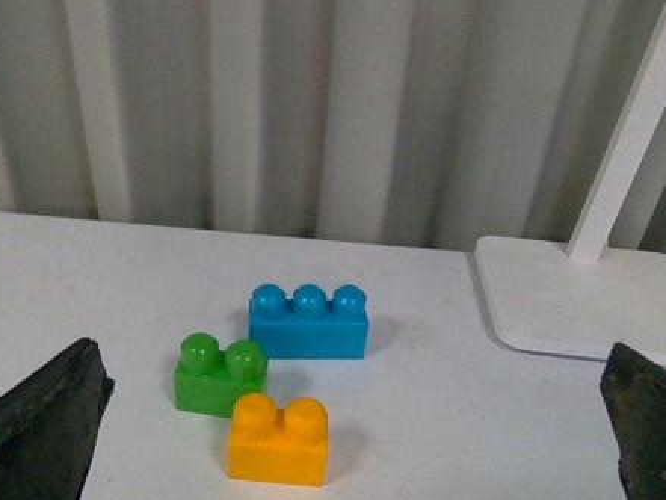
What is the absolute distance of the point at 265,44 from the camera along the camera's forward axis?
0.593 meters

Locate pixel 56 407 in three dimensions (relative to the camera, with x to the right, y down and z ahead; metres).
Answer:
(-0.037, 0.021, 0.079)

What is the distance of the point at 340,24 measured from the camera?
1.906 ft

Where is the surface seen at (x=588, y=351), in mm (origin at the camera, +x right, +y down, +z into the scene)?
(221, 88, 539)

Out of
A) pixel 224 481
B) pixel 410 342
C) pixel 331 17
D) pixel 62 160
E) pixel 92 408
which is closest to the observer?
pixel 92 408

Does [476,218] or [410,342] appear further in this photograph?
[476,218]

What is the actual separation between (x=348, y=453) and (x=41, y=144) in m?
0.502

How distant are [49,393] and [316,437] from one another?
12.54 inches

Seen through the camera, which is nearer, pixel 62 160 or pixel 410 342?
pixel 410 342

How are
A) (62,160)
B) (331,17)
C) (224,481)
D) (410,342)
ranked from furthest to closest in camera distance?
(62,160) → (331,17) → (410,342) → (224,481)

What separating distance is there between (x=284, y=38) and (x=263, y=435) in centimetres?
40.0

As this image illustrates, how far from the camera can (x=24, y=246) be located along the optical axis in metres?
0.611

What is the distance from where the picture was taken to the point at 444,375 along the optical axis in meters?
0.508

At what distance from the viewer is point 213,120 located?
2.083 feet

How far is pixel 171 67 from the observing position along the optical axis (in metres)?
0.625

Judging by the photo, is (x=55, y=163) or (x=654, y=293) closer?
(x=654, y=293)

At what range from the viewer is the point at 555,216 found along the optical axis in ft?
2.353

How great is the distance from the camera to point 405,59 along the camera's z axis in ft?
1.945

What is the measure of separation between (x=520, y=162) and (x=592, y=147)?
89 mm

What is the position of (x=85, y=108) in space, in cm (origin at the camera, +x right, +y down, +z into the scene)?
(-26.1, -15.0, 61.7)

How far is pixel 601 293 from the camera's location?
1.991 ft

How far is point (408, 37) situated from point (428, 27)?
2.8cm

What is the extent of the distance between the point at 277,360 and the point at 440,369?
13.7 centimetres
